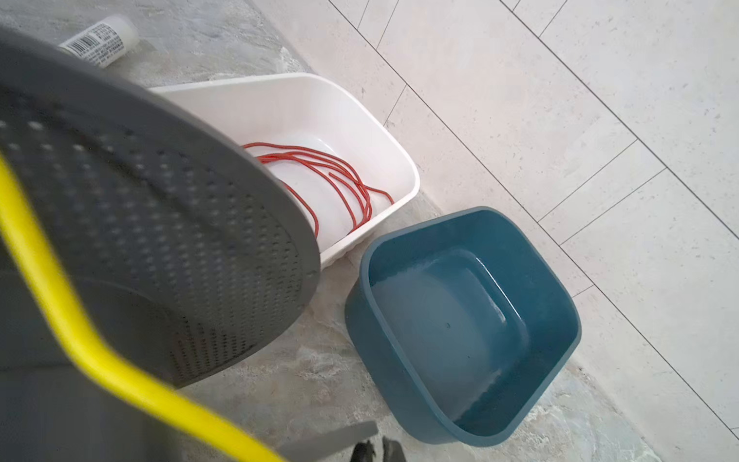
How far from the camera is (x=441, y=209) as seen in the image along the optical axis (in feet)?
1.576

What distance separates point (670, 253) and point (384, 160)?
316mm

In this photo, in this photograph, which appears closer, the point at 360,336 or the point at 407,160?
the point at 360,336

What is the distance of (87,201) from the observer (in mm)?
73

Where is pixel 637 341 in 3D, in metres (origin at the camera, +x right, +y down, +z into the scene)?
(0.325, 0.126, 0.374)

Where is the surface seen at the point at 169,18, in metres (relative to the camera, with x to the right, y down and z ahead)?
(-0.227, -0.222, 0.415)

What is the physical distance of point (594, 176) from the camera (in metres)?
0.358

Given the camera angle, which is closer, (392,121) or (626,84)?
(626,84)

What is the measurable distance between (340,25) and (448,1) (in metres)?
0.158

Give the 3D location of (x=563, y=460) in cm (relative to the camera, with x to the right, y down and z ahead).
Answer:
(19.5, 21.5, 29.9)

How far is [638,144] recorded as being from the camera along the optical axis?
32.9 centimetres

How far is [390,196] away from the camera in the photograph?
1.186 feet

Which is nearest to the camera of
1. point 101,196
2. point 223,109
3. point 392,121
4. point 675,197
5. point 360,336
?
point 101,196

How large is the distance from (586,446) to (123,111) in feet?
1.472

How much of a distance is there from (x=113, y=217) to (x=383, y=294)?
9.90 inches

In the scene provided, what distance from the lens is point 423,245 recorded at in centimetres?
33.2

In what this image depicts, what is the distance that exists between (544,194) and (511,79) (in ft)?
0.416

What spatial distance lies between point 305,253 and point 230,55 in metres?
0.403

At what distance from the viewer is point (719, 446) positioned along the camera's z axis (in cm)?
35.0

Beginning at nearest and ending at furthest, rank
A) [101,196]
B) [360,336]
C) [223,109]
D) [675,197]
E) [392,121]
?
[101,196]
[360,336]
[223,109]
[675,197]
[392,121]

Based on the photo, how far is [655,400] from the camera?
0.380 metres

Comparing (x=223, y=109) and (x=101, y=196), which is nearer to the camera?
(x=101, y=196)

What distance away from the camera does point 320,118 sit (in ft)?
1.267
